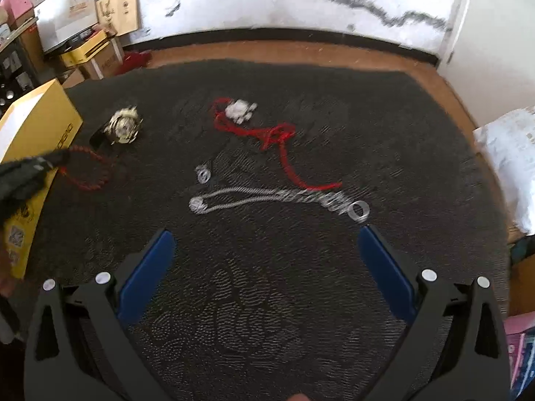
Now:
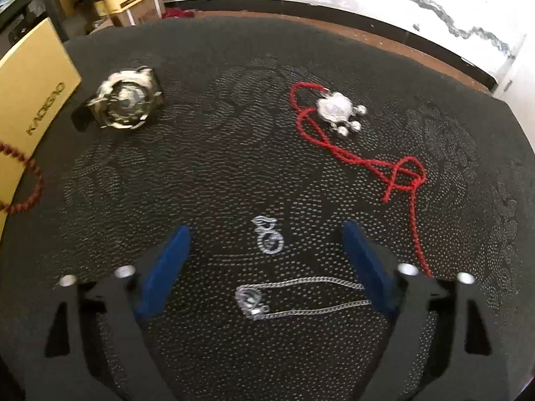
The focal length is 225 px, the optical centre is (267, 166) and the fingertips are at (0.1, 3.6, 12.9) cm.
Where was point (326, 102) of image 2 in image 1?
[230, 107]
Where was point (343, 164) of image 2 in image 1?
[239, 137]
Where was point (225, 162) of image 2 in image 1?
[178, 151]
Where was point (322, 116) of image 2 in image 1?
[228, 116]
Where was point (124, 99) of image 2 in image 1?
[123, 126]
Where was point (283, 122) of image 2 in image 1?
[208, 123]
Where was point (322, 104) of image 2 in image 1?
[227, 109]
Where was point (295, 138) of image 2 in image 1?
[214, 131]
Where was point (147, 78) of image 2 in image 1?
[134, 112]
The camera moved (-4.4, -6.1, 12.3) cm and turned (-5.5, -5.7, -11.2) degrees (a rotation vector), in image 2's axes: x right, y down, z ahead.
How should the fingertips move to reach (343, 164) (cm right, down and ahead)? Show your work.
In image 1: (239, 137)
Lens distortion: small
With the camera's turn undone = (239, 137) rotated by (5.5, 5.7, 11.2) degrees = (269, 112)
Disparity in x = 269 - 343 = -74 px
Pixels from centre = 269 - 267 = 2 px
Depth = (focal length × move right - pixels from centre × move ahead) / disparity = (225 × (-4.4) - 2 × 12.3) / (-74) = (-990 - 24.6) / (-74) = -1014.6 / (-74) = 13.7 cm
Right of the camera ≈ 4.8 cm
Down from the camera ≈ -0.1 cm
From the fingertips = (right, down, depth) - fingertips = (4.8, -0.1, 13.7) - (0.1, 3.6, 12.9) = (4.7, -3.7, 0.8) cm
Between the fingers? no
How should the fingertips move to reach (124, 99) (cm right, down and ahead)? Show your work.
In image 1: (123, 126)
Lens distortion: too large to triangulate
Depth by eye ≈ 13.4 cm
Right of the camera ≈ -10.4 cm
Down from the camera ≈ -4.9 cm
From the fingertips = (right, down, depth) - fingertips = (-10.4, -4.9, 13.4) - (0.1, 3.6, 12.9) = (-10.5, -8.5, 0.5) cm
Between the fingers? no
